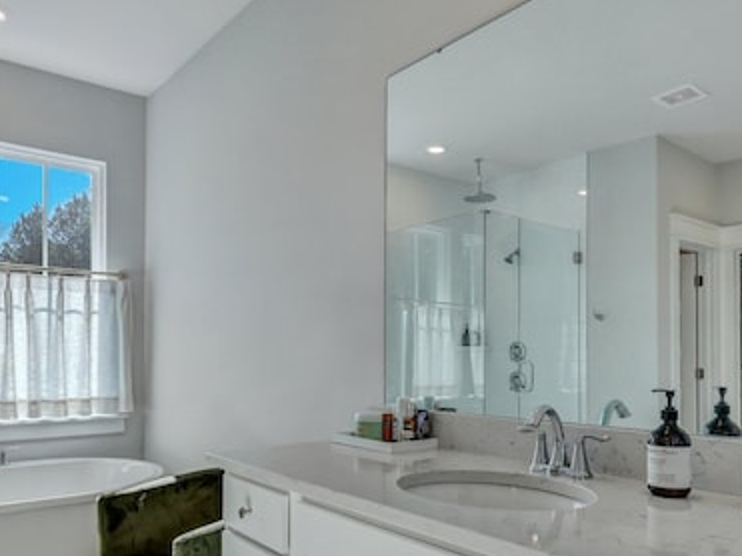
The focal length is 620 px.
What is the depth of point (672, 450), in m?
1.179
